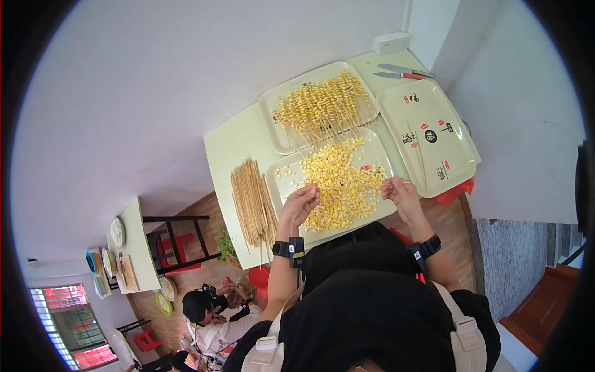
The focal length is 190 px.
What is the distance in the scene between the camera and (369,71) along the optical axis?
58.7 centimetres

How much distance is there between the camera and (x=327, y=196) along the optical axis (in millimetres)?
570

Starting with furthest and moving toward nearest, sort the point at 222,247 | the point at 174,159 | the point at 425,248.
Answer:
the point at 222,247, the point at 174,159, the point at 425,248

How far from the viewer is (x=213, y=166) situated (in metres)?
0.706

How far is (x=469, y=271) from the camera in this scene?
2.808ft

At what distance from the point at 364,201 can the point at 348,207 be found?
52mm

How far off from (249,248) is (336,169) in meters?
0.398

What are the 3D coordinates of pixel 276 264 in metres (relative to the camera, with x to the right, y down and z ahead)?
(-0.059, 0.174, 0.418)

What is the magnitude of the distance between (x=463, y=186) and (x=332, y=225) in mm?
830

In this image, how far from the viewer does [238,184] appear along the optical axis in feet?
2.139

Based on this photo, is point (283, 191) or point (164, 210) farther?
point (164, 210)

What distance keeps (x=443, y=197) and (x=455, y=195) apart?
0.276 feet

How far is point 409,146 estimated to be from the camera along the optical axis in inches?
20.89

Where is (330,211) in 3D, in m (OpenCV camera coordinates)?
(0.084, 0.068, 0.562)

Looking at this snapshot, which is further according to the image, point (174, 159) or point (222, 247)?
point (222, 247)

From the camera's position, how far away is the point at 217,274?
1464mm

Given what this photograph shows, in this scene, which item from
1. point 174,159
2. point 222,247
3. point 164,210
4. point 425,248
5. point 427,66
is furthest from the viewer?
point 222,247

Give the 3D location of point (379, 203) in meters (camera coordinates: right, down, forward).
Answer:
(0.235, 0.044, 0.542)

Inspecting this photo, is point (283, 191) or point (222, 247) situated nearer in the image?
point (283, 191)

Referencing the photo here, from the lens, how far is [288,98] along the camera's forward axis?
63.3cm

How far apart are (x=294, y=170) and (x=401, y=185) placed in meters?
0.341

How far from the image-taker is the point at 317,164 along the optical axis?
59.5 cm

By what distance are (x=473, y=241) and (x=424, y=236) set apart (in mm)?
1016
